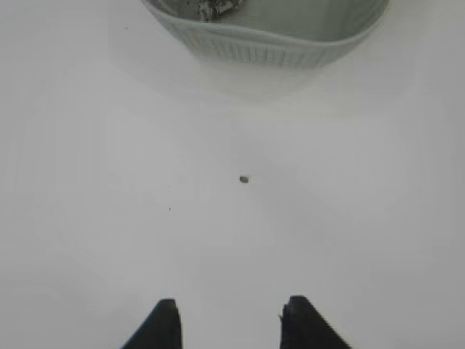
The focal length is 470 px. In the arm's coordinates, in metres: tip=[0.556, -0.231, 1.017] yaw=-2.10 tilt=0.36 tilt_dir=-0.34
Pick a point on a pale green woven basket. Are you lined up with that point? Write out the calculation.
Pale green woven basket: pixel (330, 19)
Spot straight below the gripper: (244, 223)
Gap right in the picture ≈ 0.062 m
Gap up in the picture ≈ 0.145 m
Picture right, in the arm's axes = (cos(yaw), sin(yaw)) = (cos(-2.10), sin(-2.10)) = (-0.505, -0.863)
Picture up, in the arm's axes = (-sin(yaw), cos(yaw)) = (0.863, -0.505)
Move = gap right * picture right + gap up * picture up = 0.062 * (-0.505, -0.863) + 0.145 * (0.863, -0.505) = (0.094, -0.127) m
Target = tip + move = (0.556, -0.231) + (0.094, -0.127) = (0.650, -0.358) m
Length of the move = sqrt(0.094^2 + (-0.127)^2) = 0.158 m
Lined up (within 0.02 m)? 0.158 >= 0.02, so no
